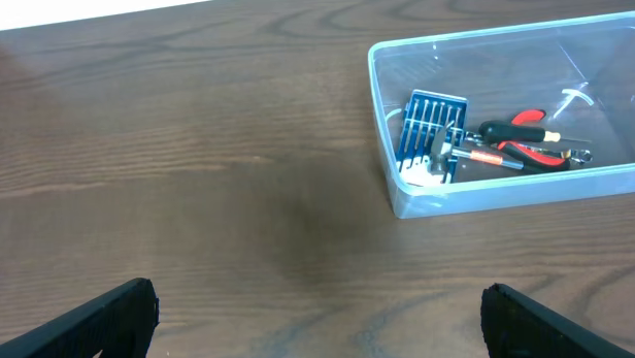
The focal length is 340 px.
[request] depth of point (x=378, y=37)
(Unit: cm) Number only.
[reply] 51.2
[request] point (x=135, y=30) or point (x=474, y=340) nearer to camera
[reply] point (x=474, y=340)
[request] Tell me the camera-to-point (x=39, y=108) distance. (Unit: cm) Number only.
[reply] 50.1
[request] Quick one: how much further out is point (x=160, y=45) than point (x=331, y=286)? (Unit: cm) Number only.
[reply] 19.6
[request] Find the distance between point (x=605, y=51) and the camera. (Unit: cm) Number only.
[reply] 39.1
